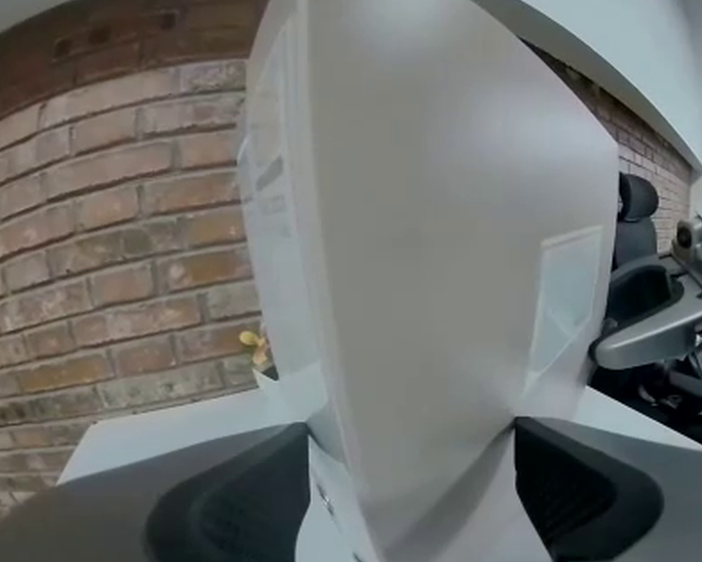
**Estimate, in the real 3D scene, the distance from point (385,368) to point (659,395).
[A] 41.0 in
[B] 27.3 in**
A

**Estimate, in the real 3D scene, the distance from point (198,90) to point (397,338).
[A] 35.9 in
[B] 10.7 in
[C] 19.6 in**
C

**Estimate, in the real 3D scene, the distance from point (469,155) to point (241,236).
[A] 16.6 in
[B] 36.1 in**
A

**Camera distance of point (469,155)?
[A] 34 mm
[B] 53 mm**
B

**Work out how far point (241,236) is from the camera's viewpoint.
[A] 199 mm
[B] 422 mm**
B

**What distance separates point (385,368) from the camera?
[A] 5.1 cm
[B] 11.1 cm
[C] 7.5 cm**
A

